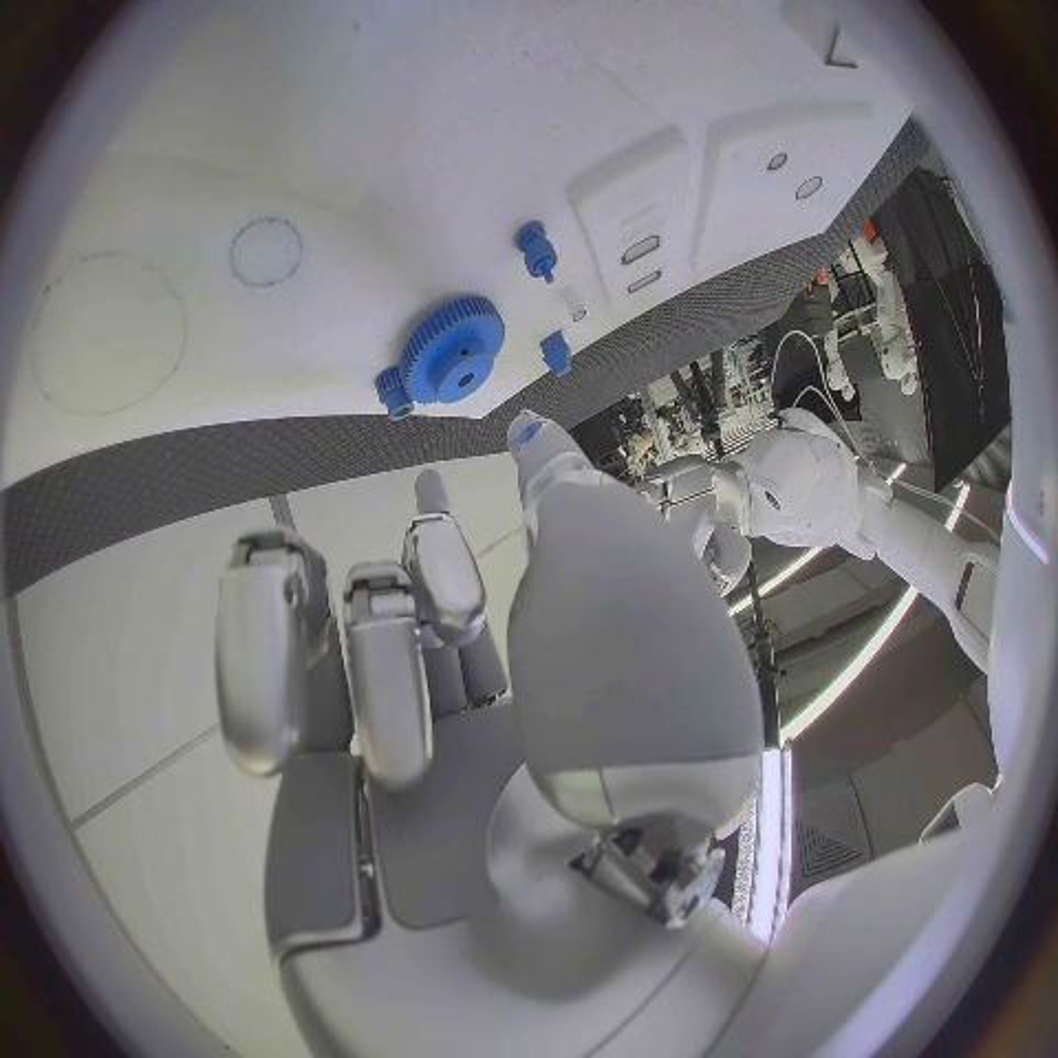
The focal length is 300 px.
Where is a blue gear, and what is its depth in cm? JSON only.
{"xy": [450, 353], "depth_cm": 14.0}
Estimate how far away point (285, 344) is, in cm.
9.3
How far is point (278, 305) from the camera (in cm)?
7.5
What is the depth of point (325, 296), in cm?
8.6
